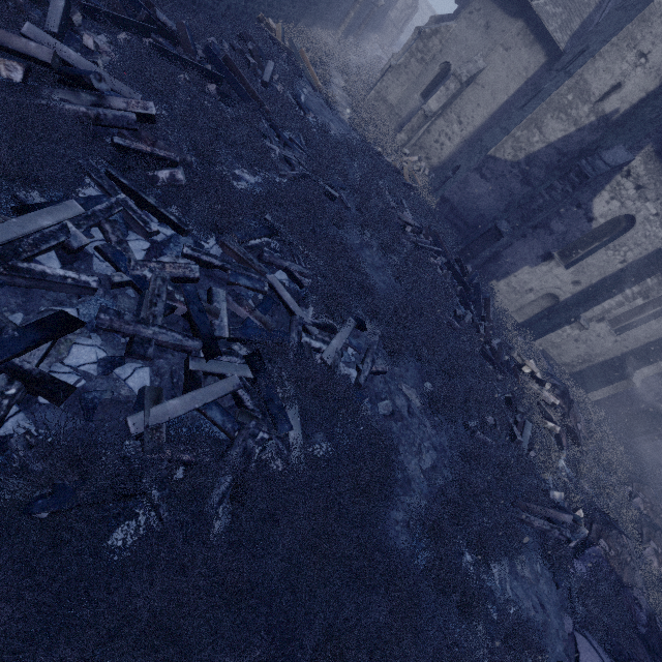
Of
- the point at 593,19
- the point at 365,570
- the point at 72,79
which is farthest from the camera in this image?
the point at 593,19

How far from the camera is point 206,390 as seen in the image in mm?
3967

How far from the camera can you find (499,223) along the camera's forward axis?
12.2m

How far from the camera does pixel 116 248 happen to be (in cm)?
420

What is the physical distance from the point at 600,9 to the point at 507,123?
5.99 m

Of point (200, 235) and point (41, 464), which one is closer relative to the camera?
point (41, 464)

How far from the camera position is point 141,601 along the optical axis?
8.66 feet

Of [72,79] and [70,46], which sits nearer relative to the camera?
[72,79]

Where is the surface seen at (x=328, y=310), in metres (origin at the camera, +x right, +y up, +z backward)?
(-0.05, 0.39, -6.37)

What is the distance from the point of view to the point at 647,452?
1931cm

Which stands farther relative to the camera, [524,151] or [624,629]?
[524,151]

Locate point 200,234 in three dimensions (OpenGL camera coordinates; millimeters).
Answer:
(-2071, 1531, -5238)

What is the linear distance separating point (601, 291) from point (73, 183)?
16.8 m

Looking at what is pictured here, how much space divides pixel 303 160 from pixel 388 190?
15.8ft

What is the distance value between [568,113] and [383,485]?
49.9 feet

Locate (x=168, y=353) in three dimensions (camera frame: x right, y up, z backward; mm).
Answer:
(-1994, -272, -4051)

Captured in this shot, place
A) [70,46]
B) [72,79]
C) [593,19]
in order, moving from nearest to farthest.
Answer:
1. [72,79]
2. [70,46]
3. [593,19]

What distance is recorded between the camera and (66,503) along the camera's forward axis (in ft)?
8.86

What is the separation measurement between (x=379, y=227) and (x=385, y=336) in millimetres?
4082

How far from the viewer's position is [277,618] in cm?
318

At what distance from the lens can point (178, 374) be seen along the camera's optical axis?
13.2 ft

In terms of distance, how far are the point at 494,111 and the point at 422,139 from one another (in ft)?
11.4

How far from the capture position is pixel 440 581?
4738 mm
